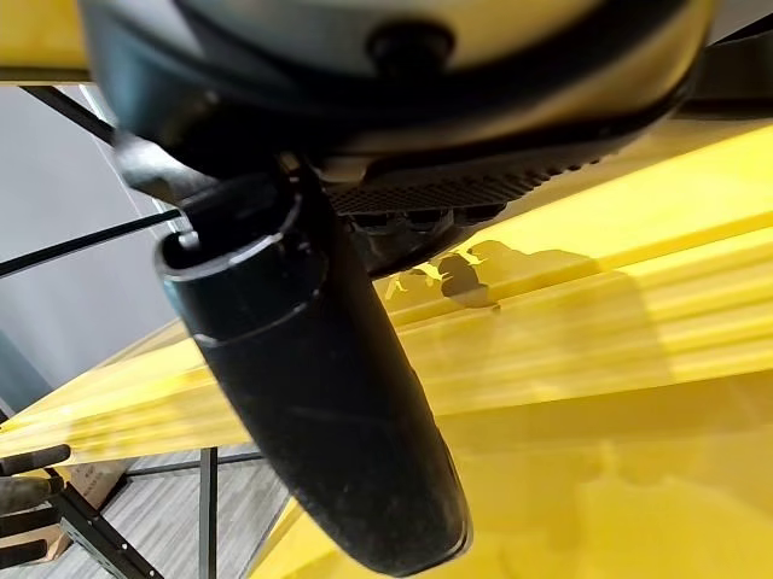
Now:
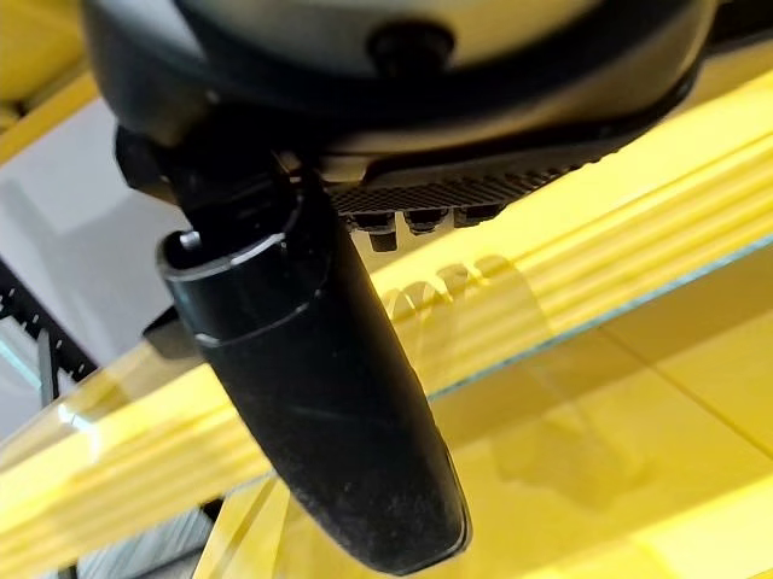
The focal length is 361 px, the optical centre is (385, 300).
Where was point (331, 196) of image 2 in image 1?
on the gripper
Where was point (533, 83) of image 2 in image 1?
on the gripper
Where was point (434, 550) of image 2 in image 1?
on the gripper
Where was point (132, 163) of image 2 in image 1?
on the gripper
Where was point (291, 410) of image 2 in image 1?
on the gripper
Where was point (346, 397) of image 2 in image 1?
on the gripper
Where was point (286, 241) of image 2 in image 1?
on the gripper
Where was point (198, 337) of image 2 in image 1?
on the gripper
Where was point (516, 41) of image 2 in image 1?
on the gripper
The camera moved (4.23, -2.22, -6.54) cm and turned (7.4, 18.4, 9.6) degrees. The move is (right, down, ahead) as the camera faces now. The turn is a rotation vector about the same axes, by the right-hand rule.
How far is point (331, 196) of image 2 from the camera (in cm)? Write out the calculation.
In image 1: it moves with the camera, so can't triangulate
Depth by eye ≈ 6.8 cm
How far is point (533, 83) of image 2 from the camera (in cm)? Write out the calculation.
In image 1: it moves with the camera, so can't triangulate
Depth by eye ≈ 4.9 cm
